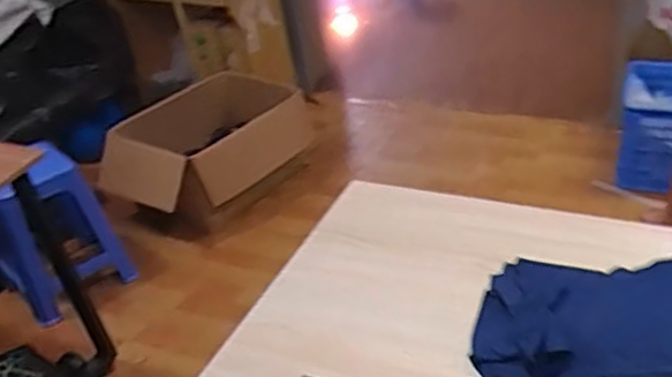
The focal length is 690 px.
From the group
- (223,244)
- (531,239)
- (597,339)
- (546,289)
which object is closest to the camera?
(597,339)

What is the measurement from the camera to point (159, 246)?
9.024ft

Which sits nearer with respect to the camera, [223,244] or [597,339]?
[597,339]

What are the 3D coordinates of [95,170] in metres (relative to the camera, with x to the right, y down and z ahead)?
(-0.904, -0.063, 2.833)

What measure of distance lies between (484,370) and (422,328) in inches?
5.64

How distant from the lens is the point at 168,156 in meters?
2.560

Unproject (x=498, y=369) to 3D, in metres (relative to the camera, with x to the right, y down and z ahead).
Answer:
(0.234, 0.263, 0.968)

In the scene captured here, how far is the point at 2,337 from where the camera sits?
233.4 centimetres

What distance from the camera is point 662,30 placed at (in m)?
2.565

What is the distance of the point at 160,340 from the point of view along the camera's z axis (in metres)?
2.229

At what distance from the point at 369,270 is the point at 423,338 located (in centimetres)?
19.1

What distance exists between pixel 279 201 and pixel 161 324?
0.692 m

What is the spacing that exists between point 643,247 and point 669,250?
0.142ft

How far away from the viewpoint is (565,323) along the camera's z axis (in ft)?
3.265

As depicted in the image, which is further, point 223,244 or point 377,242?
point 223,244

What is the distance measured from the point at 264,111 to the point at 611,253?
6.064 ft

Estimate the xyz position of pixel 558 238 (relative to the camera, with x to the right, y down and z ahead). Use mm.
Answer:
(401, 89, 1204)

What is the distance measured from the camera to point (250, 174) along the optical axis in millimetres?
2665

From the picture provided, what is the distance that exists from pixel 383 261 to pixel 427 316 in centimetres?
16.5

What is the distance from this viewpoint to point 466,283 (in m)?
1.152

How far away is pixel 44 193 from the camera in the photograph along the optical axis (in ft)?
7.311

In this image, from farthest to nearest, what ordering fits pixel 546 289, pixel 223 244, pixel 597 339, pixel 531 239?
pixel 223 244, pixel 531 239, pixel 546 289, pixel 597 339
